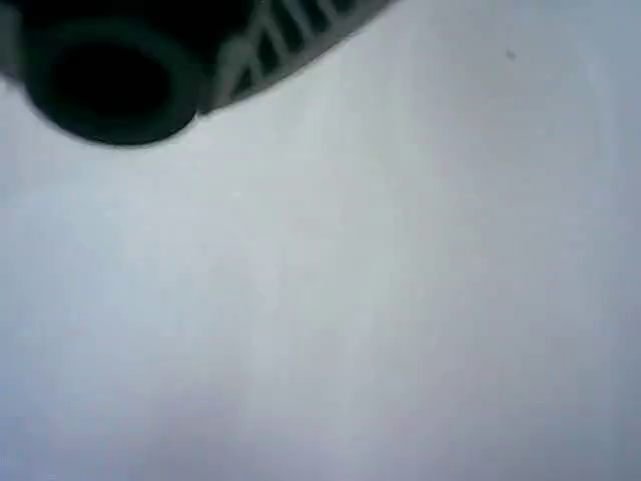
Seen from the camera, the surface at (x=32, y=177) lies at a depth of 18.8 centimeters.
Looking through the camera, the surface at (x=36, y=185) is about 19.0 centimeters away.
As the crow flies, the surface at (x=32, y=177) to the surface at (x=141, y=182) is 4.5 centimeters.
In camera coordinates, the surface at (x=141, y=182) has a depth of 18.9 centimeters.
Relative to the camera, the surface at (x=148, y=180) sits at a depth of 18.9 centimeters.
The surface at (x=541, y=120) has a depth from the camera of 17.7 centimeters.
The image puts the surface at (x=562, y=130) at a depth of 17.8 centimeters.
